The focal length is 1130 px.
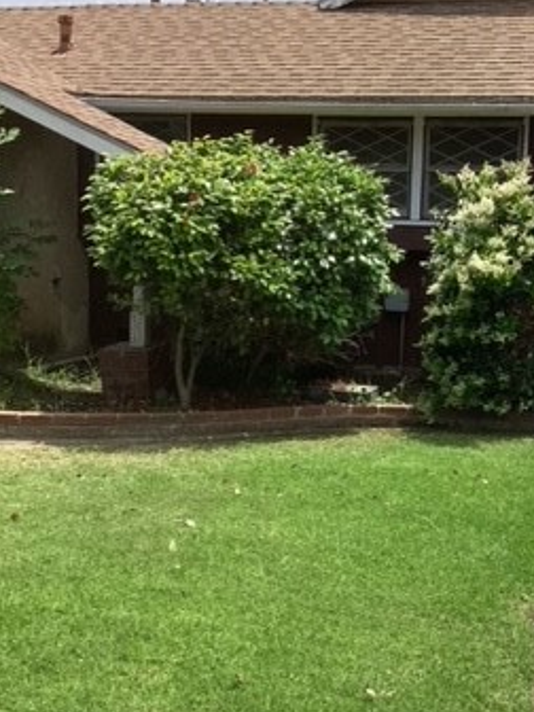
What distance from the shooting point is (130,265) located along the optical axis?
873 cm

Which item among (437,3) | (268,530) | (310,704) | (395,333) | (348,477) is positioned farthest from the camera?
(437,3)

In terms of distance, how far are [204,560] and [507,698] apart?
6.18ft

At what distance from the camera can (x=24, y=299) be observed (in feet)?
35.6

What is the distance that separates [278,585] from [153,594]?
56 centimetres

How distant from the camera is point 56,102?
10.4 m

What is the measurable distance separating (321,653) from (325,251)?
5.03m

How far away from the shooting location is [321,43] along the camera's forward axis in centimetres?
1283

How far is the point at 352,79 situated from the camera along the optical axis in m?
11.5

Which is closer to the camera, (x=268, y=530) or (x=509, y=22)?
(x=268, y=530)

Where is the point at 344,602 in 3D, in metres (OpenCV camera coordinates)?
(0.33, 1.06, 4.83)

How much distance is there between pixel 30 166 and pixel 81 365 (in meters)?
2.06

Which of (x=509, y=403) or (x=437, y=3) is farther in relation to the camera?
(x=437, y=3)

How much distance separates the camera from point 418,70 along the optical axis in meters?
11.6

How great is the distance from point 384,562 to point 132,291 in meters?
4.54

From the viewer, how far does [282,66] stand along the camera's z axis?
12171 mm

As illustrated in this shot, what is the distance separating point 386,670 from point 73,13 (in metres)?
12.9

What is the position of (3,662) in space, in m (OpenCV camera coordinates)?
(-0.97, 1.12, 4.19)

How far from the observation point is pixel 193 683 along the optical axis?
13.2 feet

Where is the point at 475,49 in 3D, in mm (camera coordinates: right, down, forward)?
(2241, -3290, 12004)

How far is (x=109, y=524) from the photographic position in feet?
19.9

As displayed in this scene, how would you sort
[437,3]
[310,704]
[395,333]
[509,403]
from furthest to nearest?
[437,3] → [395,333] → [509,403] → [310,704]

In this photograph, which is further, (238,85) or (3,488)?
(238,85)
